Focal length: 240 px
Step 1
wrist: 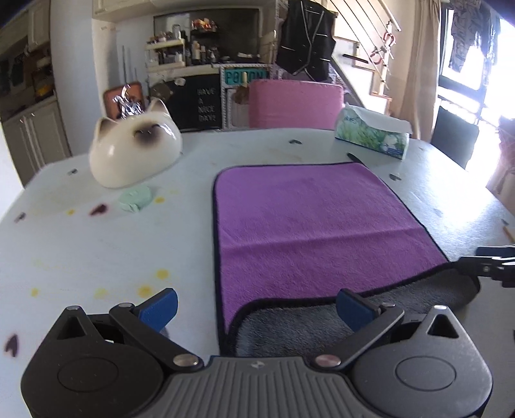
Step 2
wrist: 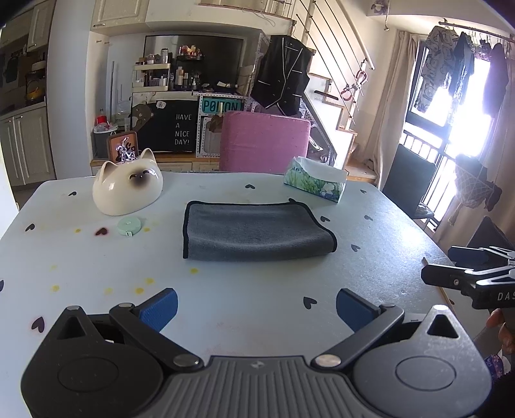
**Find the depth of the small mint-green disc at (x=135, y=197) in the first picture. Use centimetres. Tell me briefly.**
Around 31 cm.

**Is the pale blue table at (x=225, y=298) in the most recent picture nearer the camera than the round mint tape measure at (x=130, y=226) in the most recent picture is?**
yes

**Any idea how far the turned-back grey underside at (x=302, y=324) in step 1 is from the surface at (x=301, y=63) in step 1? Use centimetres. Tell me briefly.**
Estimated: 194 cm.

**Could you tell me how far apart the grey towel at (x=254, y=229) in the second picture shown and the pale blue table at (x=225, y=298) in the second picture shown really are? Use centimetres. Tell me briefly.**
Roughly 18 cm.

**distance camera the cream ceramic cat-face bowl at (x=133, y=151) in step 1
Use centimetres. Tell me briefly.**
Roughly 32 cm from the viewpoint.

